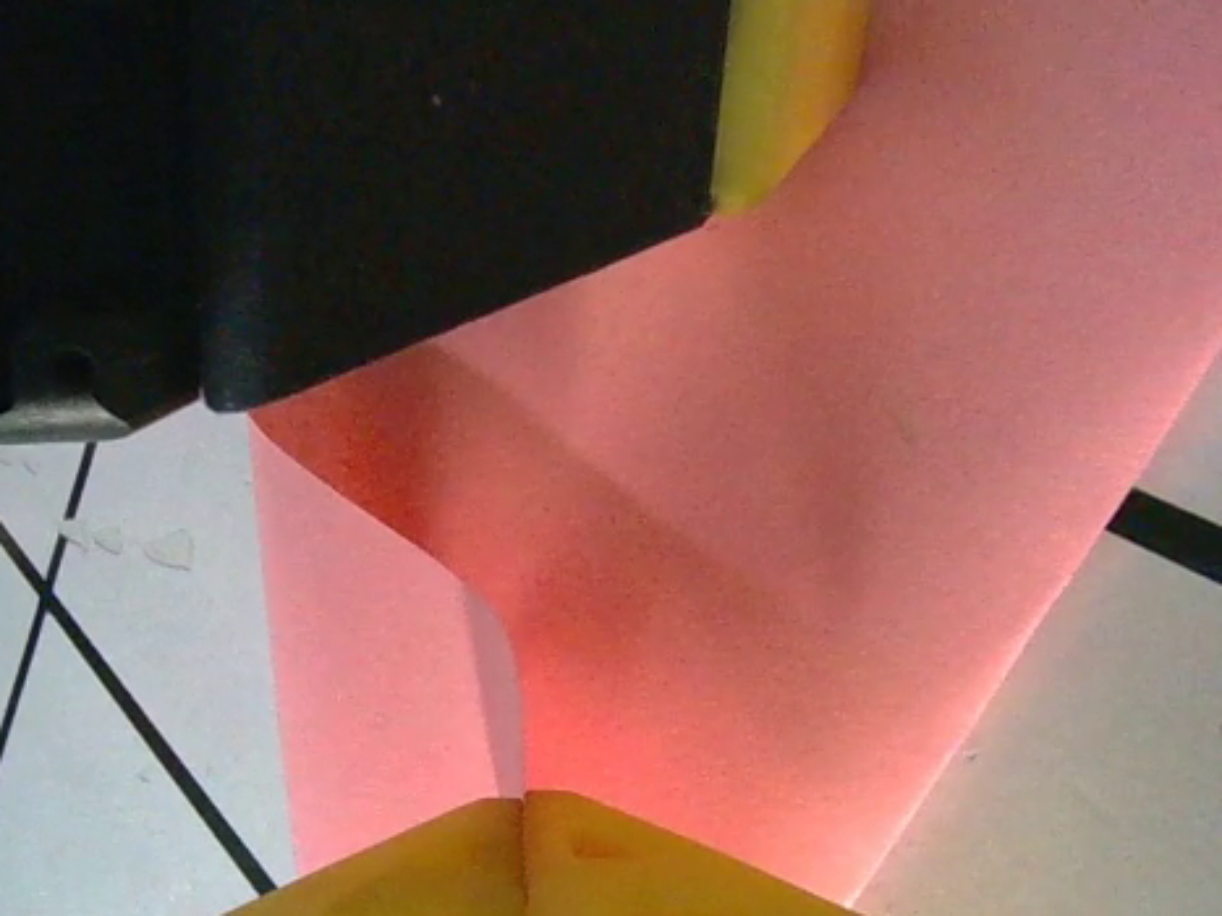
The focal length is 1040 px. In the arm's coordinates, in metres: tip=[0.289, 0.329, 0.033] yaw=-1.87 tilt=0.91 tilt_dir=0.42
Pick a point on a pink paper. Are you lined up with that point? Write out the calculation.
Pink paper: pixel (770, 480)
Spot straight below the gripper: (653, 821)
Offset right in the image: about 0.017 m
Offset up in the image: about 0.034 m
Image right, in the arm's axes = (cos(yaw), sin(yaw)) = (cos(-1.87), sin(-1.87)) = (-0.295, -0.956)
Image up, in the arm's axes = (-sin(yaw), cos(yaw)) = (0.956, -0.295)
Move = offset right * image right + offset up * image up = 0.017 * (-0.295, -0.956) + 0.034 * (0.956, -0.295) = (0.027, -0.026) m
Target = tip + move = (0.289, 0.329) + (0.027, -0.026) = (0.316, 0.303) m
Distance to move = sqrt(0.027^2 + (-0.026)^2) = 0.037 m
Lined up (within 0.02 m)? 0.037 >= 0.02, so no
